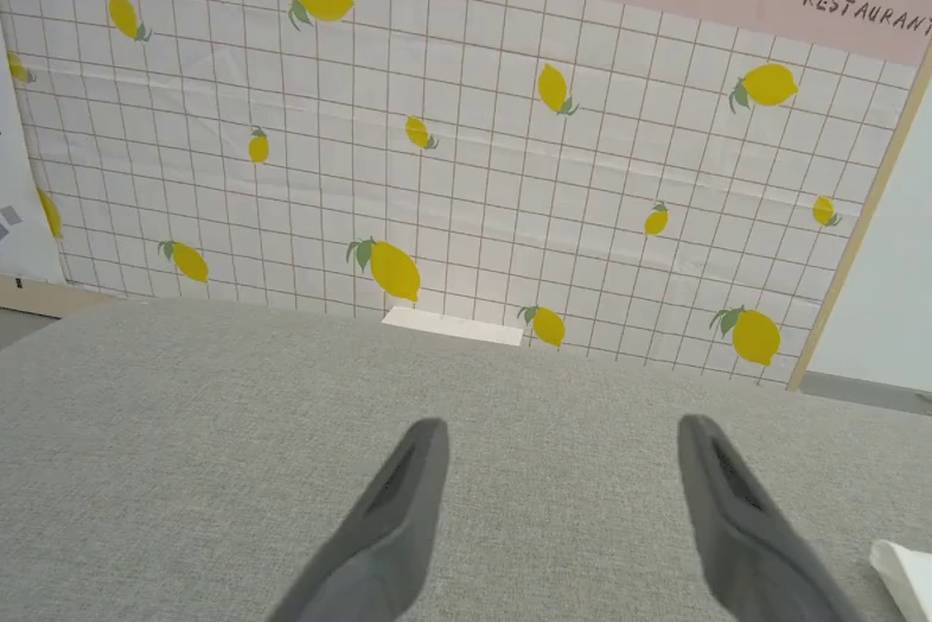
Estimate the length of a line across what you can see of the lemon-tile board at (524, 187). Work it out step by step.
True size ≈ 125.0 cm
Edge pixels: (43, 187), (869, 187)
Apparent size = 869 − 43 = 826 px
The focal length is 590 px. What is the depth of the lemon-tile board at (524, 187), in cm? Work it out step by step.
Depth = focal length × true size ÷ apparent size = 590 × 125.0 ÷ 826 = 89.3 cm
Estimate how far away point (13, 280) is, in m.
0.989
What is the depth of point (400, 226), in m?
0.893
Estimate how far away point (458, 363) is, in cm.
40.3
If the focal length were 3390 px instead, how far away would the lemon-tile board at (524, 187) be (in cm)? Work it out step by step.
Depth = focal length × true size ÷ apparent size = 3390 × 125.0 ÷ 826 = 513.0 cm
